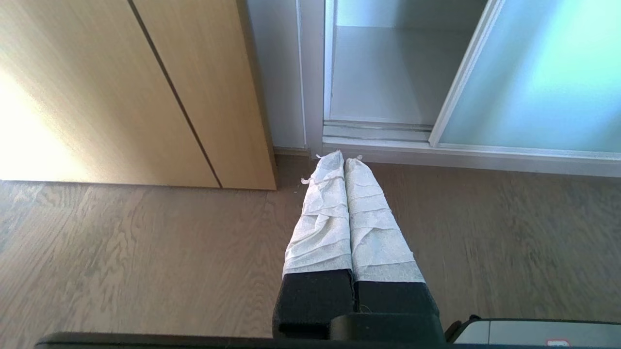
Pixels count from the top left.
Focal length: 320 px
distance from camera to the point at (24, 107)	62.4 cm
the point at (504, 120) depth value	77.0 cm
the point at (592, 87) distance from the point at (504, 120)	17.2 cm
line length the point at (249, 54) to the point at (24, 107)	49.0 cm
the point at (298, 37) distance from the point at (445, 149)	50.6 cm
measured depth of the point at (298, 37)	60.4 cm
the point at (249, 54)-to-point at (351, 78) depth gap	49.7 cm
